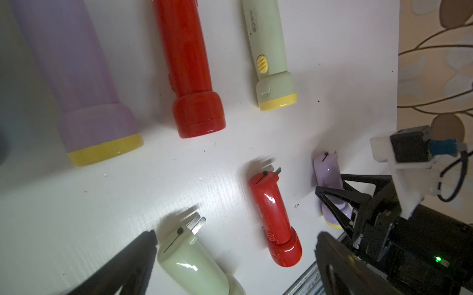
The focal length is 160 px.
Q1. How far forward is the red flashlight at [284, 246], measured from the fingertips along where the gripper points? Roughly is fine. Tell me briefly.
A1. Still 3 in.

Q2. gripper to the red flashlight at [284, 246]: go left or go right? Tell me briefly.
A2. Hmm, right.

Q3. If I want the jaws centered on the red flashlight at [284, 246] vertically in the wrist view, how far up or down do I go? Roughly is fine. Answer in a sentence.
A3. You need 5 in down.

